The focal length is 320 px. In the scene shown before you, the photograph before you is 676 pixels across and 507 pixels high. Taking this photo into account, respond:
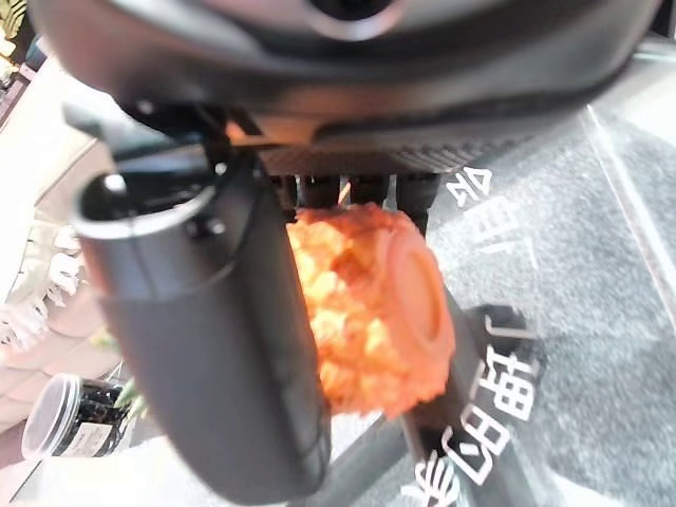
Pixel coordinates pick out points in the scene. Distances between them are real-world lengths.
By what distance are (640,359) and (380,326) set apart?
0.325 feet

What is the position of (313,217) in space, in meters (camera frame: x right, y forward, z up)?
(-0.007, 0.108, 0.016)

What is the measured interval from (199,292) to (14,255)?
0.700 meters

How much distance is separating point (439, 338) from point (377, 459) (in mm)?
88

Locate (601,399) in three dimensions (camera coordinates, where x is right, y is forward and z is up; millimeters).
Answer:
(94, 110, -48)

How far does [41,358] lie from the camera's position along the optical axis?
633 mm

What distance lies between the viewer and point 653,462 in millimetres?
97

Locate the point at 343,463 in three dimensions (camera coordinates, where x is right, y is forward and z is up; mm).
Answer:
(5, 159, -100)

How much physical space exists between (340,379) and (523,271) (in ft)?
0.348

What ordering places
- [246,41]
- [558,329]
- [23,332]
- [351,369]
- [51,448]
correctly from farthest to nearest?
[23,332] → [51,448] → [558,329] → [351,369] → [246,41]

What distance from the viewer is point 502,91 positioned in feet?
0.146

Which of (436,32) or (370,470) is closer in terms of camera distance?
(436,32)

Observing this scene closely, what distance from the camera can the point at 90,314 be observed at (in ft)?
2.009

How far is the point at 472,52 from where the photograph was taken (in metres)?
0.039

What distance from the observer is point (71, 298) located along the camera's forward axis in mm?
574

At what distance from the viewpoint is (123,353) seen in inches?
1.95

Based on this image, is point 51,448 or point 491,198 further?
point 51,448

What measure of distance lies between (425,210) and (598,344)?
8.1 cm

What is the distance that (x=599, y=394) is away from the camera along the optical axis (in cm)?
11.1

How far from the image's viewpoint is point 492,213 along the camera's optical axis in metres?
0.161

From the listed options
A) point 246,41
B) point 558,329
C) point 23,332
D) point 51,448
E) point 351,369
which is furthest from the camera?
point 23,332

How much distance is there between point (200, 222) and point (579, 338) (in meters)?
0.140

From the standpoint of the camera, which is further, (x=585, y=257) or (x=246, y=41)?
(x=585, y=257)
